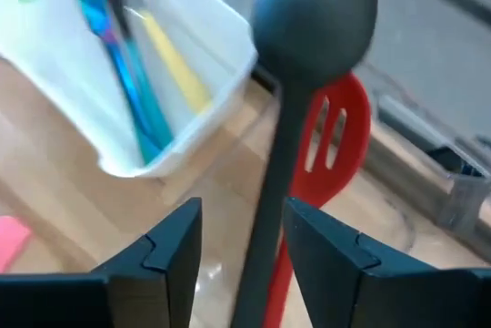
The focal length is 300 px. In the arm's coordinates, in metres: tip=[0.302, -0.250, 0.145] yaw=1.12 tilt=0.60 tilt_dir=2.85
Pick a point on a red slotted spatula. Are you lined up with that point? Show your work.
Red slotted spatula: pixel (335, 128)
Going straight down, the gripper lands at: (250, 223)
Error right in the picture ≈ 0.053 m
Error up in the picture ≈ 0.055 m
Picture right, in the arm's axes = (cos(yaw), sin(yaw)) = (cos(1.12), sin(1.12)) = (0.436, 0.900)
Picture up, in the arm's axes = (-sin(yaw), cos(yaw)) = (-0.900, 0.436)
Move = error right · picture right + error up · picture up = 0.053 · (0.436, 0.900) + 0.055 · (-0.900, 0.436) = (-0.026, 0.072) m
New position = tip + move = (0.302, -0.250) + (-0.026, 0.072) = (0.276, -0.178) m
Length of the move = √((-0.026)² + 0.072²) = 0.077 m
Lined up (within 0.02 m)? 0.077 ≥ 0.02, so no
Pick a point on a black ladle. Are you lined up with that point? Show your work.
Black ladle: pixel (308, 37)
Going straight down, the gripper lands at: (250, 223)
Error right in the picture ≈ 0.033 m
Error up in the picture ≈ 0.093 m
Picture right, in the arm's axes = (cos(yaw), sin(yaw)) = (cos(1.12), sin(1.12)) = (0.436, 0.900)
Picture up, in the arm's axes = (-sin(yaw), cos(yaw)) = (-0.900, 0.436)
Move = error right · picture right + error up · picture up = 0.033 · (0.436, 0.900) + 0.093 · (-0.900, 0.436) = (-0.069, 0.070) m
New position = tip + move = (0.302, -0.250) + (-0.069, 0.070) = (0.233, -0.180) m
Length of the move = √((-0.069)² + 0.070²) = 0.098 m
Lined up (within 0.02 m)? 0.098 ≥ 0.02, so no
